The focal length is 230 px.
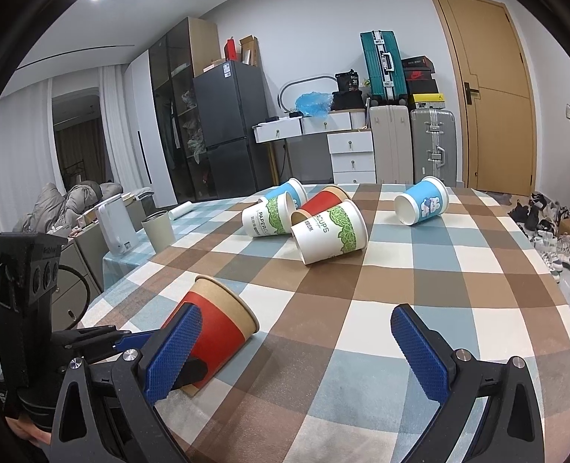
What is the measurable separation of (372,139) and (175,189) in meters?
3.037

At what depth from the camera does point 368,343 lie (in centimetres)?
17.9

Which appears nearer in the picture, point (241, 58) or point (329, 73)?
point (329, 73)

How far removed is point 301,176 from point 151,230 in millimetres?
2120

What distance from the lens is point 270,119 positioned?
1.993m

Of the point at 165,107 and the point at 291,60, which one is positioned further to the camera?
the point at 165,107

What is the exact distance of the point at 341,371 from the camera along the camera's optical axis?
16.0 centimetres

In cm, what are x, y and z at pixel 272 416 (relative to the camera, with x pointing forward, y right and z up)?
(13.1, -1.1, -13.9)

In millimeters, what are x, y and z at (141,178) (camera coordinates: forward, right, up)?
(3502, -2626, 990)

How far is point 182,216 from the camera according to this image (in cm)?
109.9

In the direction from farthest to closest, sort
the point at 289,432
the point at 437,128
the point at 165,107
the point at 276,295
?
the point at 165,107 → the point at 437,128 → the point at 276,295 → the point at 289,432

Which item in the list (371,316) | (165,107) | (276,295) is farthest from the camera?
(165,107)

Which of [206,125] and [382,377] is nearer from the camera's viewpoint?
[382,377]

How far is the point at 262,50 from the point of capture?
2.100 meters

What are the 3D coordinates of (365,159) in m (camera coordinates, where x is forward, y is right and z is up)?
(1.695, 0.634, 0.584)

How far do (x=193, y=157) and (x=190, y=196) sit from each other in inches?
26.43

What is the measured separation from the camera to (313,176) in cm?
248.7

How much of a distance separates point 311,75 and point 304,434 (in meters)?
2.634

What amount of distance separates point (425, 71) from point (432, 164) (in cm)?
83.6

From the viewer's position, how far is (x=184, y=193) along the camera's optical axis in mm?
3341

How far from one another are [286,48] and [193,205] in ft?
6.885

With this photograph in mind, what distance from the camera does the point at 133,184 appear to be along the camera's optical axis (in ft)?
10.938

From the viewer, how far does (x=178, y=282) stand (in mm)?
330
